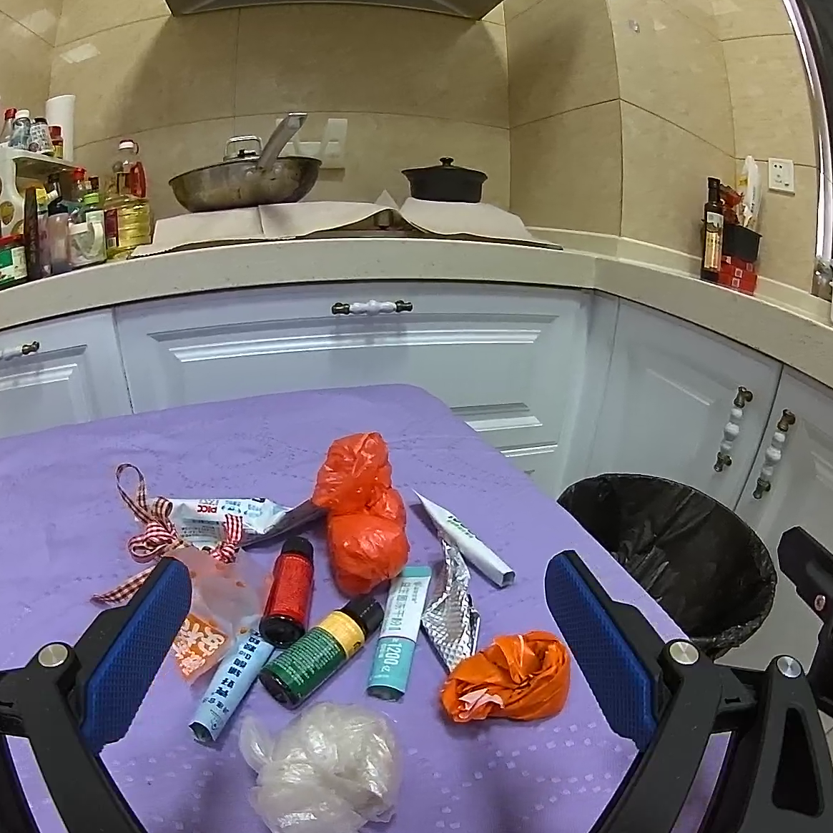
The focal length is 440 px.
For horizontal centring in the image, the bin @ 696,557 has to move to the left.
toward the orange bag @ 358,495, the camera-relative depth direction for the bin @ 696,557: closer
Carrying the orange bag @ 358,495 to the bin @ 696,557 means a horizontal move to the right in the frame.
